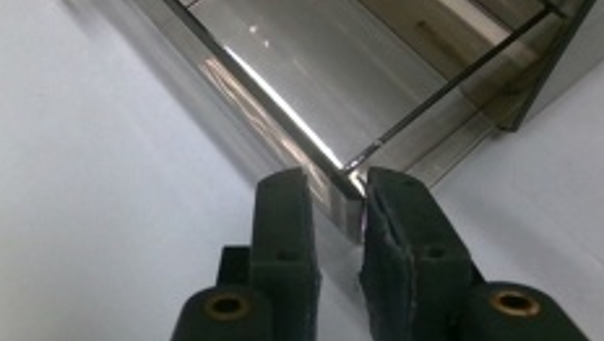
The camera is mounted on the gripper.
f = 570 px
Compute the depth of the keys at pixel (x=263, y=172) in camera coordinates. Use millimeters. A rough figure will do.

I can't find the keys in this picture.

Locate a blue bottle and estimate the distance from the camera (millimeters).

I don't see the blue bottle anywhere in the frame.

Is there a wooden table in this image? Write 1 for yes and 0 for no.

0

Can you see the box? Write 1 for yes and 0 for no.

1

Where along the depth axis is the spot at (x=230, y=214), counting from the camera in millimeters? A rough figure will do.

130 mm.

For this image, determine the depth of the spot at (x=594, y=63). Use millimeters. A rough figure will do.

137 mm.

